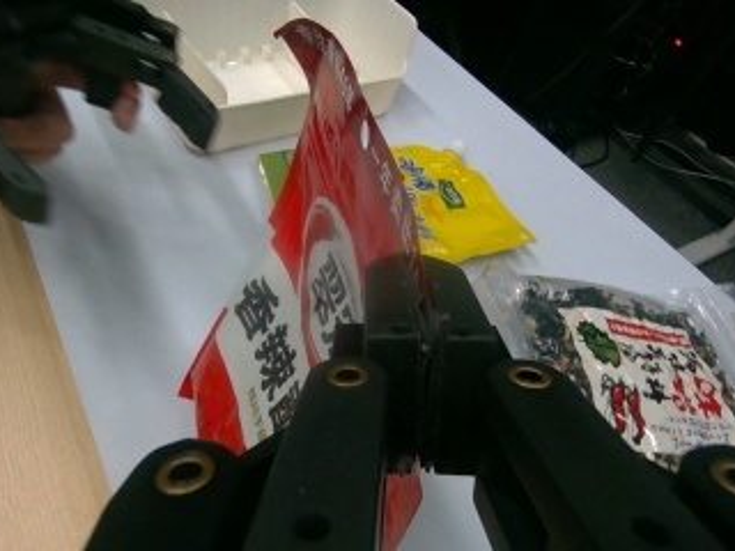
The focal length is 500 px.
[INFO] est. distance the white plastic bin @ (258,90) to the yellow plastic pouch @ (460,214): 237 millimeters
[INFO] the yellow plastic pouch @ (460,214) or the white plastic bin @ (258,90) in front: the yellow plastic pouch
